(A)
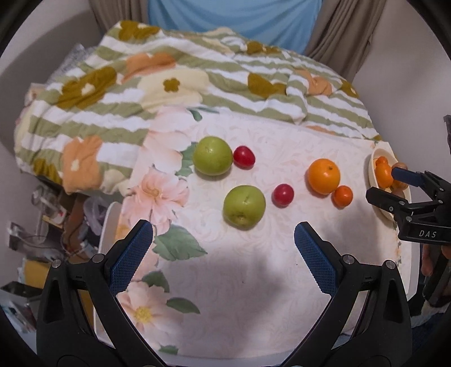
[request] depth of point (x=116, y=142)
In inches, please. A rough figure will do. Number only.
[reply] 19
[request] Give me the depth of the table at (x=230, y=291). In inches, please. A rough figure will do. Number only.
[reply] 7
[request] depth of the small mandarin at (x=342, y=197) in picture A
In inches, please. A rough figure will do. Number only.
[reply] 9
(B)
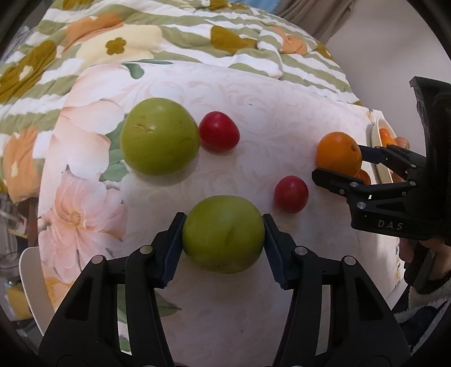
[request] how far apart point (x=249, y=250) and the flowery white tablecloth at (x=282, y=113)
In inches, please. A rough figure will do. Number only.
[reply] 6
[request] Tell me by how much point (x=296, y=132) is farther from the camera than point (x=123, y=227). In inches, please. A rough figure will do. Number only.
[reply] 3
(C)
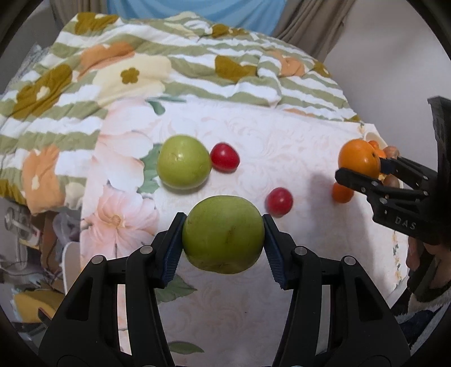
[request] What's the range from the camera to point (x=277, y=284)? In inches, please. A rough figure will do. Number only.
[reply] 6
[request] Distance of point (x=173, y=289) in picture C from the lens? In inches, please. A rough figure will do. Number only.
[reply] 6
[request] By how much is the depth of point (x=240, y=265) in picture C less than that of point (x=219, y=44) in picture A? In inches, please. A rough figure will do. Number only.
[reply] 26
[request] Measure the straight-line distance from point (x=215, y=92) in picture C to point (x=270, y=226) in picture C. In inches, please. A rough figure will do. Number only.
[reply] 20
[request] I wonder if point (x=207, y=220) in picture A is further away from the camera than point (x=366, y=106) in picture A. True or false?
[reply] False.
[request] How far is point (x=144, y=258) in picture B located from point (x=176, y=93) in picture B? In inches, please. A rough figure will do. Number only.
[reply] 6
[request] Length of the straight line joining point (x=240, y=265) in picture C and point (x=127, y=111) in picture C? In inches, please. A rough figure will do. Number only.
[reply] 9
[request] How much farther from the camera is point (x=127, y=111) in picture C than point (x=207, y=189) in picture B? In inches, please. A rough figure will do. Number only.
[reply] 3
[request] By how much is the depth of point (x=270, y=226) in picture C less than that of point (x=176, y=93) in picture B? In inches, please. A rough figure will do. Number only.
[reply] 2
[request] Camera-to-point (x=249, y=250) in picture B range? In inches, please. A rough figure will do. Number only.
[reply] 3
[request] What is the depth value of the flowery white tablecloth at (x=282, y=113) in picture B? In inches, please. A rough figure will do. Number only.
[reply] 7
